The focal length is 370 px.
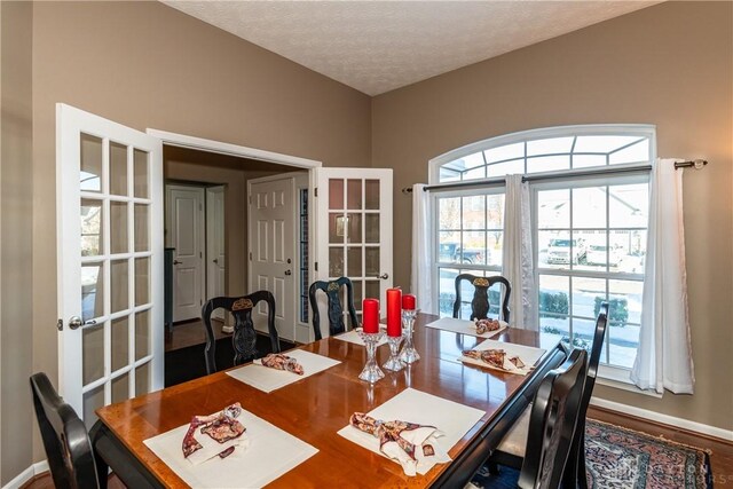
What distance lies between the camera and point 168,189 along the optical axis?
553 centimetres

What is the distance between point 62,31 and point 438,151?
3.06 meters

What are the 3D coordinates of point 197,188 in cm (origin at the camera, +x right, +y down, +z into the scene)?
(-269, -89, 589)

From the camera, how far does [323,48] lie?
325 cm

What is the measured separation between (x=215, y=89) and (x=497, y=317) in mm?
3142

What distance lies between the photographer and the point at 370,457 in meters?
1.01

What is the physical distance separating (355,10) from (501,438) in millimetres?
2803

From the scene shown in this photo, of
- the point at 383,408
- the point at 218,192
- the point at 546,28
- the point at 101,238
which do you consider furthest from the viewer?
the point at 218,192

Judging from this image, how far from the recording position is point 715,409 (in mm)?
2490

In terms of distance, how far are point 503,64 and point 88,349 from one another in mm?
3847

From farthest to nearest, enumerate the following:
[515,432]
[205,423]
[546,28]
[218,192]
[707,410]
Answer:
[218,192] > [546,28] > [707,410] > [515,432] > [205,423]

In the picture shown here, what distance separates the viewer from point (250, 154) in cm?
313

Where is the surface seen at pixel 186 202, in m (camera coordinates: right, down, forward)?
(-2.82, -0.66, 5.78)

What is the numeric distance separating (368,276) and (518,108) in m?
2.14

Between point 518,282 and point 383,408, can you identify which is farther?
point 518,282

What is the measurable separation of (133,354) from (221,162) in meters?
3.23

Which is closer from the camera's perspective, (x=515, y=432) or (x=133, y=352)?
(x=515, y=432)

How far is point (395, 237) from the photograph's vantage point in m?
4.26

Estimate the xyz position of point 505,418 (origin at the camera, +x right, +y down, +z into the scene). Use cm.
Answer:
(49, 62, 131)

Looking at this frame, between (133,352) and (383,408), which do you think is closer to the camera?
(383,408)

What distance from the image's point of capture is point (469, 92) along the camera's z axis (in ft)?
11.9

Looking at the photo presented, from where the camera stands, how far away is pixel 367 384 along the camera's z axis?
1497 millimetres

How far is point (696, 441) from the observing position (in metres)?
2.44
